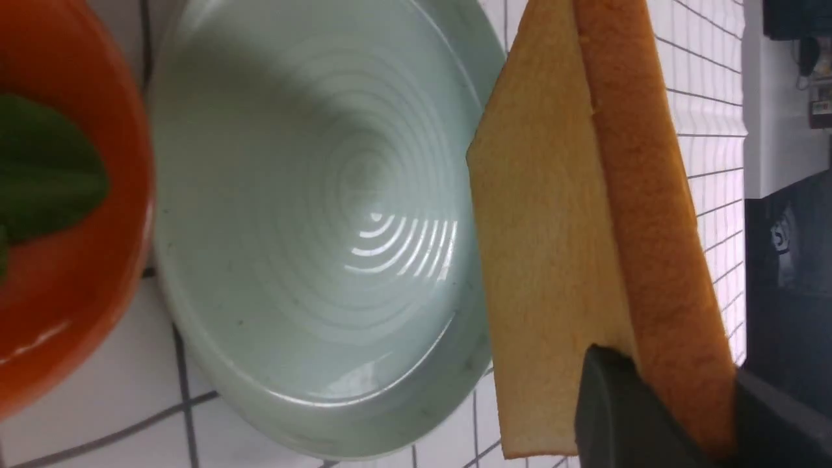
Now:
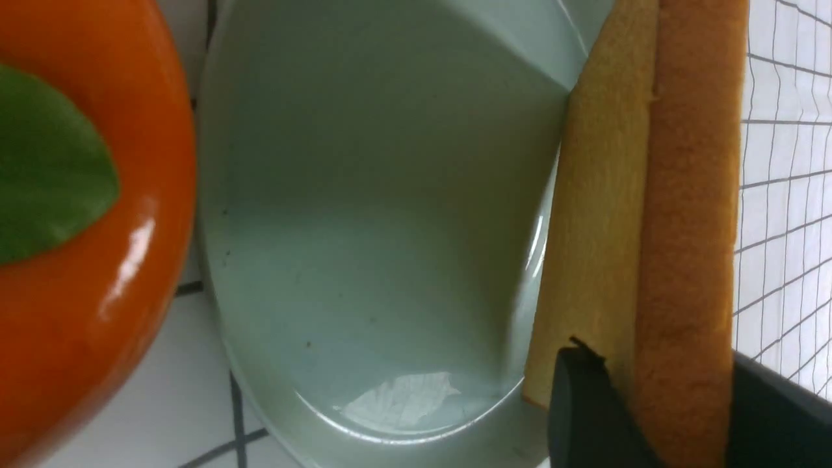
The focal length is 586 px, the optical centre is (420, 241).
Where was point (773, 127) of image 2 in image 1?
hidden
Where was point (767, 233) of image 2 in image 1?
hidden
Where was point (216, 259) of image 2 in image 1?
[164, 250]
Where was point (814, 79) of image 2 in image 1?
[690, 100]
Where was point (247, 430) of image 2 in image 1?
[192, 395]
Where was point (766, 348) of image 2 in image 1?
hidden
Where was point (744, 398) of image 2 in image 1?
on the gripper
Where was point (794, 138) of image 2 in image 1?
hidden
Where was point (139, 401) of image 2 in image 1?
[101, 367]
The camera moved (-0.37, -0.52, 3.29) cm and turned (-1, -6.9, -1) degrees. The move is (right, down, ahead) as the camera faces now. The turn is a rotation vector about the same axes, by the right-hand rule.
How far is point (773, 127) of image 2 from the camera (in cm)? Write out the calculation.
Same point in image 1: hidden, so can't triangulate
Depth ≈ 40.9 cm
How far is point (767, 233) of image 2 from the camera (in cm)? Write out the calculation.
Same point in image 1: hidden, so can't triangulate
Depth ≈ 41.7 cm
